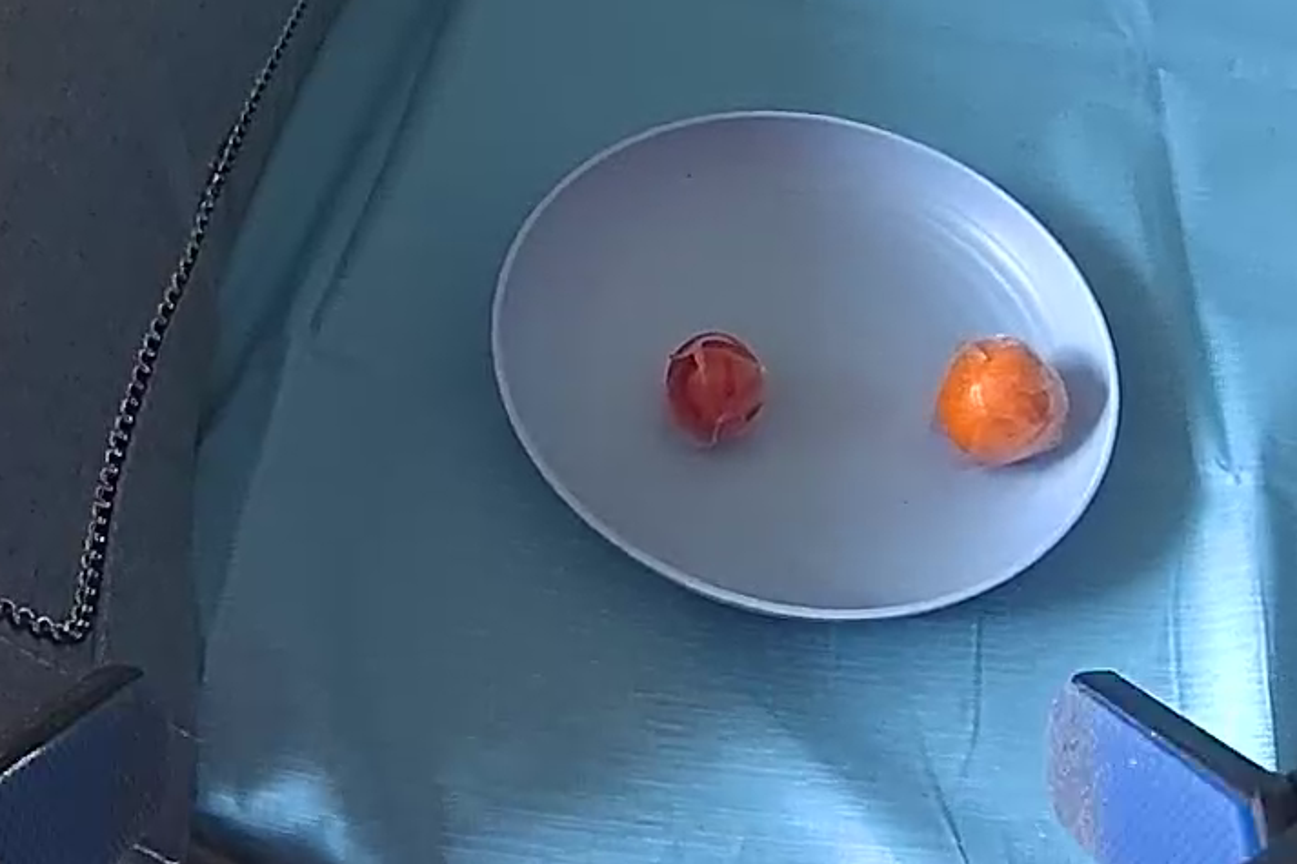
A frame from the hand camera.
To move the orange fruit @ (x=1001, y=401) away from the middle of the image, do I slide it left or right?
Right
If a vertical line is drawn on the image halfway between the orange fruit @ (x=1001, y=401) and the red fruit @ (x=712, y=384), is the red fruit @ (x=712, y=384) to its right or left?
Left
Which would take fewer copies to span the length of a table: the orange fruit @ (x=1001, y=401) or the pale lilac plate @ (x=804, y=211)?
The pale lilac plate
